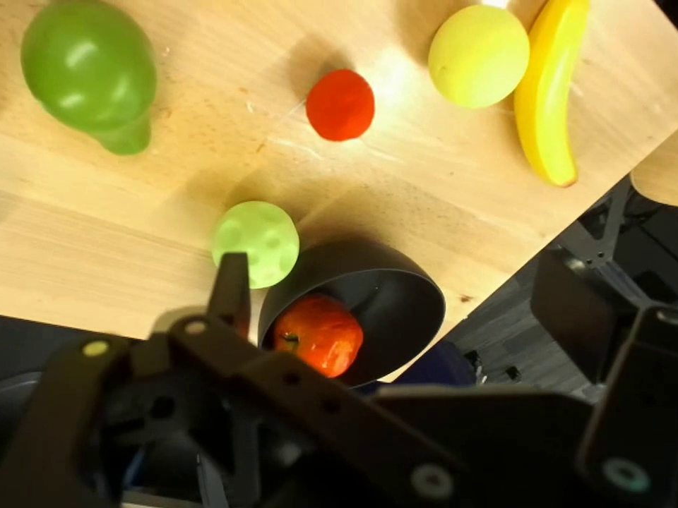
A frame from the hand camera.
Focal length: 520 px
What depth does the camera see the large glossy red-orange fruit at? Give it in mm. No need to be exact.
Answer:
446 millimeters
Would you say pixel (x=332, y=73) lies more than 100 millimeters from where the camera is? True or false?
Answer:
True
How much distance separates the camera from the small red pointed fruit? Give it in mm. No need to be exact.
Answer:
322 millimeters
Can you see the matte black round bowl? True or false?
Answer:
True
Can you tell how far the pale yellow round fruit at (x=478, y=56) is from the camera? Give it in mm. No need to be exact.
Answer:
317 millimeters
